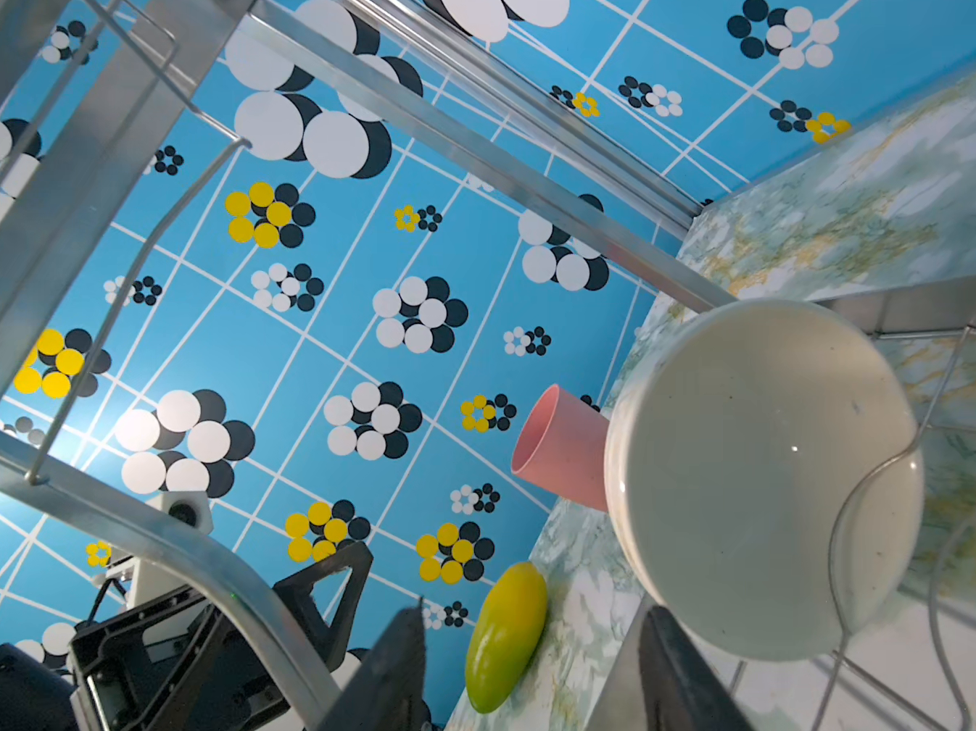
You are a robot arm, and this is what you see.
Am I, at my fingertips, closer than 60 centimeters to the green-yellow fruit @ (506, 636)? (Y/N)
Y

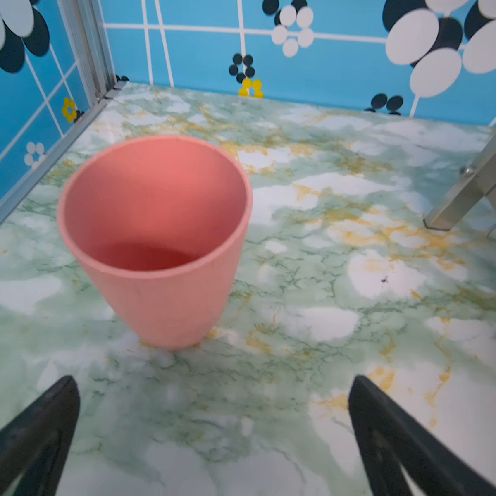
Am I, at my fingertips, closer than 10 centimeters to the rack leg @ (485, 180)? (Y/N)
N

